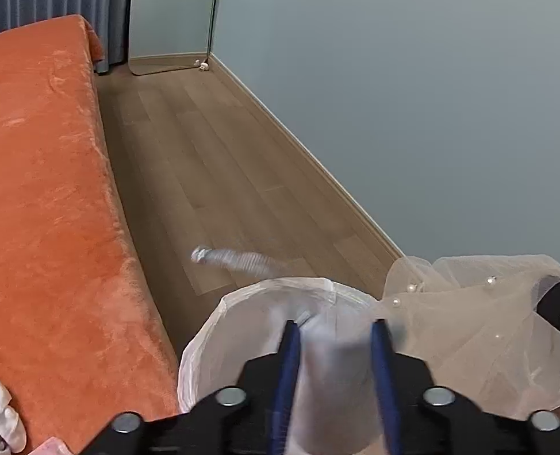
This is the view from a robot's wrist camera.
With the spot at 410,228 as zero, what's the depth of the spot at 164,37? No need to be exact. The depth offset of the spot at 164,37 relative to the spot at 410,228 is 28 in.
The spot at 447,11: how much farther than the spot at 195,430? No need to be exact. Relative to the spot at 195,430, the spot at 447,11 is further back by 25 in.
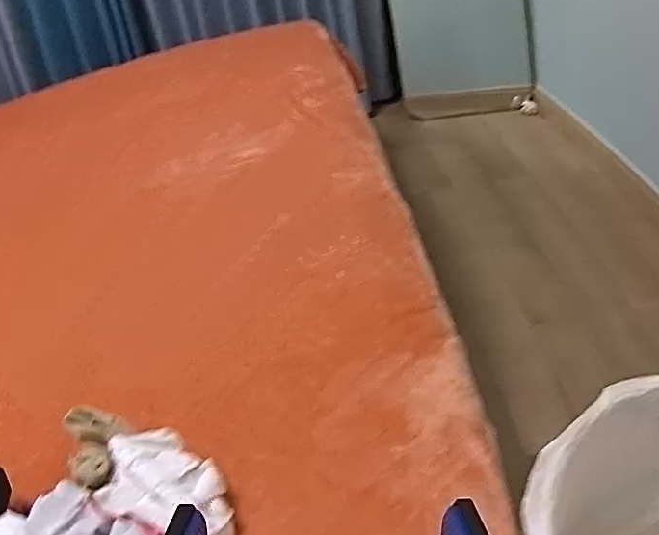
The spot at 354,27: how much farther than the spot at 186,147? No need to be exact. Relative to the spot at 186,147, the spot at 354,27 is further back by 42 in.
